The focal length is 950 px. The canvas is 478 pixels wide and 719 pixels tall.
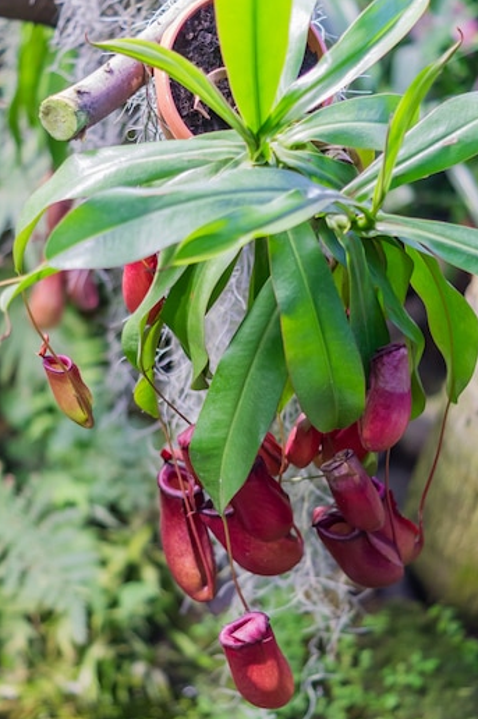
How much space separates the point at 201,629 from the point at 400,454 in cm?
64

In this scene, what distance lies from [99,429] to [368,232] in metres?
1.52

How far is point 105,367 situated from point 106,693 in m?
0.78

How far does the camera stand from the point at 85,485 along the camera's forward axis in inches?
85.1

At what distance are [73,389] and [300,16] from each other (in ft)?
1.38

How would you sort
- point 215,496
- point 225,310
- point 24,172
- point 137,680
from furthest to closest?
point 24,172 > point 137,680 > point 225,310 > point 215,496

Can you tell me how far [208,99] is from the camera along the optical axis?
0.80m

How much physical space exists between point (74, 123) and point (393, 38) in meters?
0.29

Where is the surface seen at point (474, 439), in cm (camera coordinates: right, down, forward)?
(39, 13, 159)

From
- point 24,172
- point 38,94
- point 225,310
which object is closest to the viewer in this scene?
point 225,310

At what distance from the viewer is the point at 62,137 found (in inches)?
33.5

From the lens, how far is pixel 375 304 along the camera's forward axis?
2.70 feet

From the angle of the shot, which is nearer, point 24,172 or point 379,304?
point 379,304

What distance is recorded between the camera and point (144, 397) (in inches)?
34.4

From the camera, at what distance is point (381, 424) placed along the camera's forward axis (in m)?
0.79

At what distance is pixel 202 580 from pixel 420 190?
1.84 m

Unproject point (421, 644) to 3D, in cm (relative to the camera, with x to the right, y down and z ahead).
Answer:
(33, 52, 172)

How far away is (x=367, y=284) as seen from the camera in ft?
2.66

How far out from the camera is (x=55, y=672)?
204 cm

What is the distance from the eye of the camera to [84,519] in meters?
2.20

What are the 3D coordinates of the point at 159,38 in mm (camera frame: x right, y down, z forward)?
(-83, -334, 992)

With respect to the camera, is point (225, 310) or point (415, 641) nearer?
point (225, 310)

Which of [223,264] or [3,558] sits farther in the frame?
[3,558]
